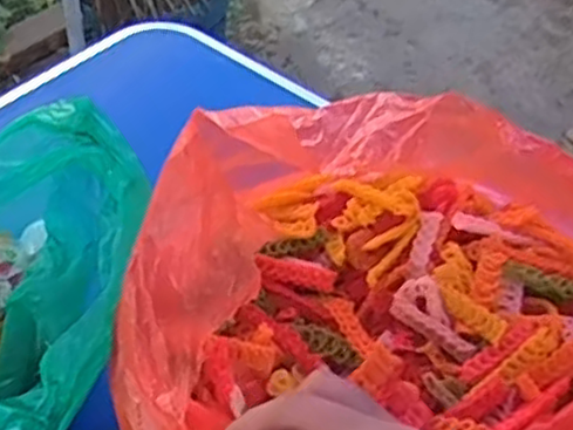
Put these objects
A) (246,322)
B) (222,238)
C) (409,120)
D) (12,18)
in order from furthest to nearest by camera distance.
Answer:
1. (12,18)
2. (246,322)
3. (222,238)
4. (409,120)

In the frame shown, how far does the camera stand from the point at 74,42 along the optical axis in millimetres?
1719

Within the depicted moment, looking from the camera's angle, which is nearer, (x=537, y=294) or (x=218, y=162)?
(x=218, y=162)

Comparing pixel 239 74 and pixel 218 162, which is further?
pixel 239 74

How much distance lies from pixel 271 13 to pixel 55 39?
586 millimetres

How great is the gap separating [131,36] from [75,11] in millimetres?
883

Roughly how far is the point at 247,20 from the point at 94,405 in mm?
1688

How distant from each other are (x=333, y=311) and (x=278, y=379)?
71 millimetres

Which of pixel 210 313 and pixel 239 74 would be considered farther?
pixel 239 74

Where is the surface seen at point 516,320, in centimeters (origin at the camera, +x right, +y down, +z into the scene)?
(13.4, 6.2, 48.2)

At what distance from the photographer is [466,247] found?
0.530m

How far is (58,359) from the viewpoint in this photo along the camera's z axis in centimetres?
43.2

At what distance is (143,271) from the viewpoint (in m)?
0.414

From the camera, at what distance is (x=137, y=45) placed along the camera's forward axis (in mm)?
837

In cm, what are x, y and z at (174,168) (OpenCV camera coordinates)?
(-5.7, -2.4, 40.6)

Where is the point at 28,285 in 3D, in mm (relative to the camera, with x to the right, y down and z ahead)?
(-161, 44, 491)

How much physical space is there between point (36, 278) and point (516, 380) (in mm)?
290

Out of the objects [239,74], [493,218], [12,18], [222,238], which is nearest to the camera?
[222,238]

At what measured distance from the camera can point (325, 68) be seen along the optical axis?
1954mm

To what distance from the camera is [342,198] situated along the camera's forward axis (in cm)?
55.4

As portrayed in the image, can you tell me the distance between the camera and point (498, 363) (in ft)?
1.501

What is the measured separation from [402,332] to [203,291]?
13.8 cm

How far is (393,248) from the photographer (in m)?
0.535
